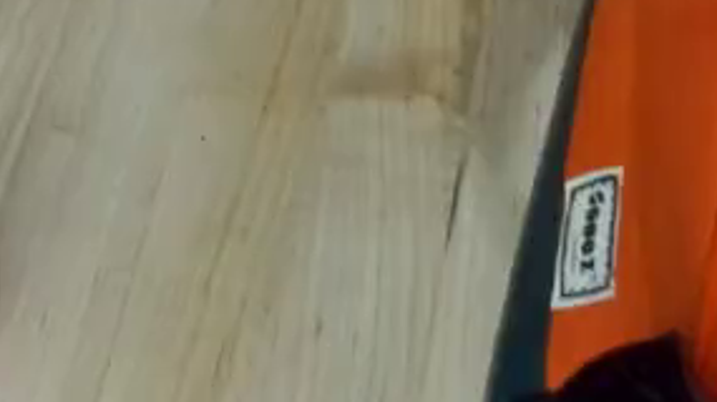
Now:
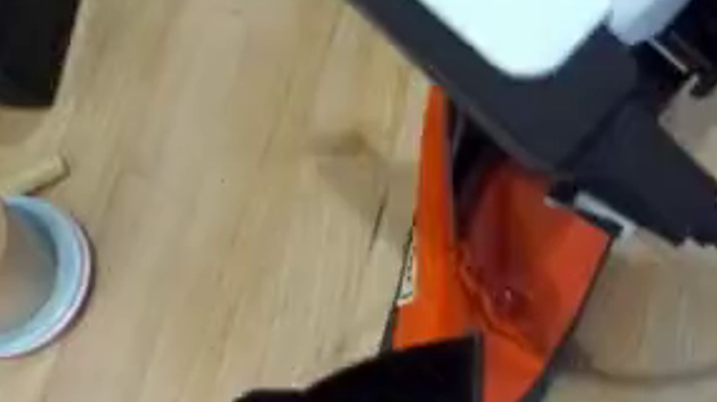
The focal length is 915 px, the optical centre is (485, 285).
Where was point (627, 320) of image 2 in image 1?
out of view
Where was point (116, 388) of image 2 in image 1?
out of view
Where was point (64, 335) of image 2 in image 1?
out of view
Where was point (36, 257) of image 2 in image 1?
out of view
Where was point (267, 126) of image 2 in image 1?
[270, 56]
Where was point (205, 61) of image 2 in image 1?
out of view
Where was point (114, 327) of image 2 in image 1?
[27, 376]
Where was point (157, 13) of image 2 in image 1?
out of view
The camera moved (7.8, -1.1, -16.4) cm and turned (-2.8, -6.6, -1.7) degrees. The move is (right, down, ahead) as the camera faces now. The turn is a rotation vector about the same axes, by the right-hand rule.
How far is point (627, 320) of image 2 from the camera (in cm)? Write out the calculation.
Same point in image 1: out of view, so can't triangulate
Depth by eye ≈ 43.3 cm
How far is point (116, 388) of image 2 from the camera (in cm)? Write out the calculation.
Same point in image 1: out of view, so can't triangulate
Depth by eye ≈ 43.4 cm
